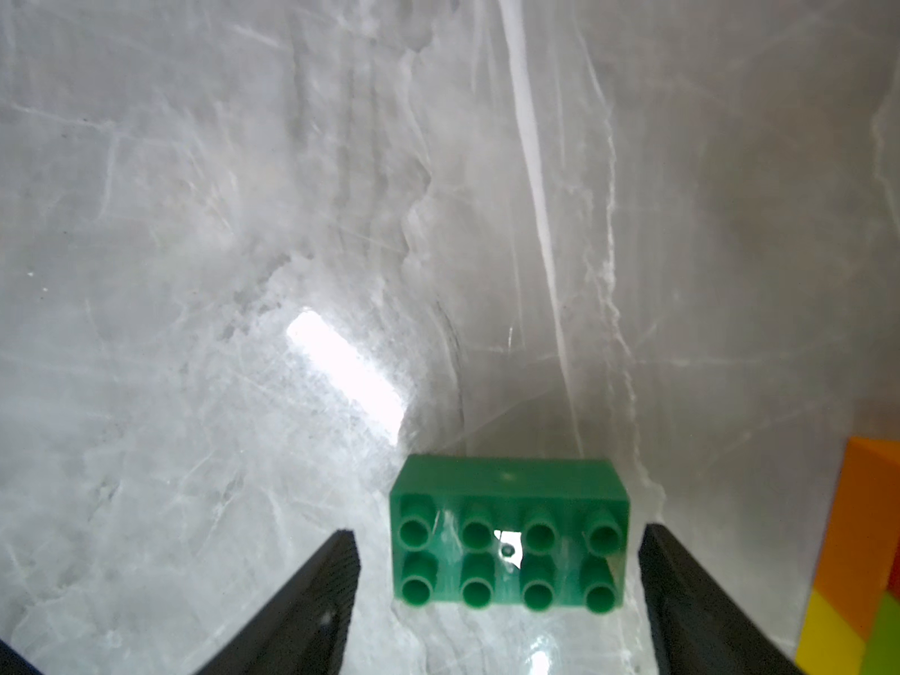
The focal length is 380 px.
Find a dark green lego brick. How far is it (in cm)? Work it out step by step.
Location: (508, 530)
Endpoints: (391, 530), (626, 537)
Span in the image = sqrt((626 - 391)^2 + (537 - 530)^2) = 235 px
Actual span ≈ 6.0 cm
Distance = focal length * actual span / span in the image = 380 * 6.0 / 235 = 9.7 cm
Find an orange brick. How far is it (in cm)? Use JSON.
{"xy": [882, 469], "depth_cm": 10.2}
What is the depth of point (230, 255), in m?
0.110
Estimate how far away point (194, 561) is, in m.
0.129
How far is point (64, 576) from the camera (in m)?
0.132
